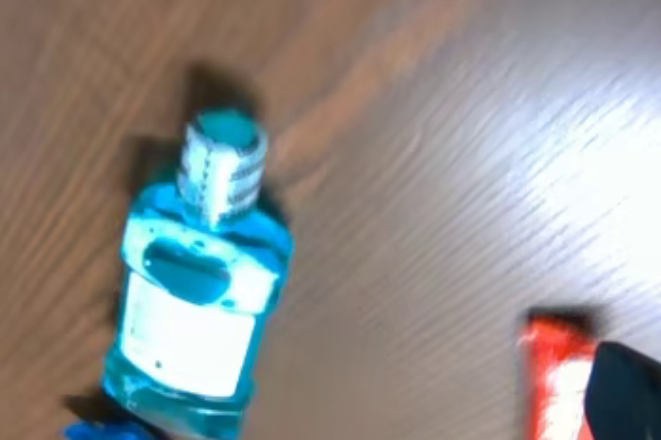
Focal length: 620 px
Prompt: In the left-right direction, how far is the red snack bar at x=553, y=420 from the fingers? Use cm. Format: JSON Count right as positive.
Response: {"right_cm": 12.8}

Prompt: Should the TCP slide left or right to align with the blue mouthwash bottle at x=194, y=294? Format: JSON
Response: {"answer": "left"}

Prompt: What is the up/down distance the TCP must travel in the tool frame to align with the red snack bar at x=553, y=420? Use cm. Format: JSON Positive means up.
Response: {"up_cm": -13.3}

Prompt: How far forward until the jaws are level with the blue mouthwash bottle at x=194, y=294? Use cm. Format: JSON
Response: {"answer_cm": 14.5}

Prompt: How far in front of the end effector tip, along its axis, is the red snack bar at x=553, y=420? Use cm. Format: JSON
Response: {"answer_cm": 13.0}

